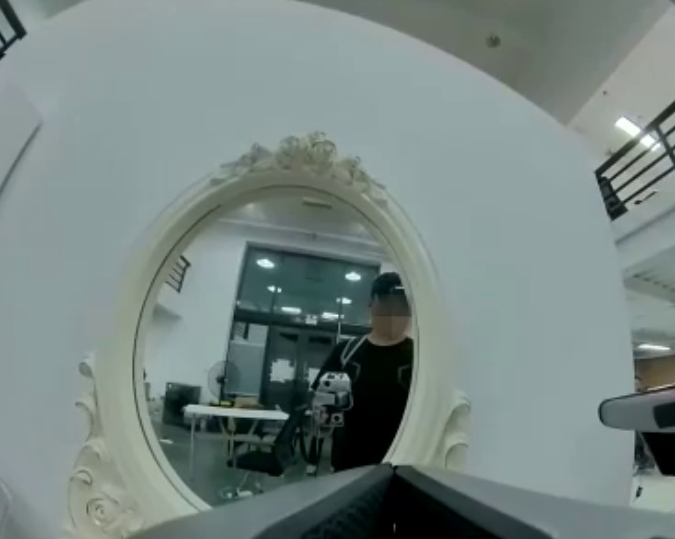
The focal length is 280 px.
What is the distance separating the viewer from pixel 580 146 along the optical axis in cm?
74.5

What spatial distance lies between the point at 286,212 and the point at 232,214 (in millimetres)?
99

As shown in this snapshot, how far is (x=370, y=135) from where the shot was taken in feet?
2.080

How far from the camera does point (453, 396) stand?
14.36 inches

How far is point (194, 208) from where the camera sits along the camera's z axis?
47.2 cm

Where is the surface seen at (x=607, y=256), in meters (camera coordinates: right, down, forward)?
(0.723, -0.077, 0.555)

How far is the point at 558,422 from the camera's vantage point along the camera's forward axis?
1.247 feet

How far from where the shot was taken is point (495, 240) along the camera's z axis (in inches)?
21.11

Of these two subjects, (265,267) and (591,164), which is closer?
(265,267)

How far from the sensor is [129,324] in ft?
1.315

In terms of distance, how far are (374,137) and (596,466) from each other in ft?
2.955

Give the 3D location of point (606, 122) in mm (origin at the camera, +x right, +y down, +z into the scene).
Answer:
(4095, -2696, 3142)

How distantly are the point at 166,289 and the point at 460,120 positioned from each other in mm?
791

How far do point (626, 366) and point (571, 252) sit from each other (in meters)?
0.326

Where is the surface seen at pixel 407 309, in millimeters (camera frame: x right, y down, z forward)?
(110, 63, 428)

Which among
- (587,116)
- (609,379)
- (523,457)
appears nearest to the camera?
(523,457)

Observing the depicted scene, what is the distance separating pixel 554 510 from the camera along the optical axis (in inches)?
1.64

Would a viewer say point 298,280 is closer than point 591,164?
Yes

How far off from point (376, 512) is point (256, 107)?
2.598ft

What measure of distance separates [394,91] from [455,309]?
625mm

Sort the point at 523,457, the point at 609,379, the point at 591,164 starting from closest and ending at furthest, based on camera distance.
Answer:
the point at 523,457 < the point at 609,379 < the point at 591,164

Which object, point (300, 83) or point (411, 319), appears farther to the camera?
point (300, 83)

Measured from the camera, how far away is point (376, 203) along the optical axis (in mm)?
484
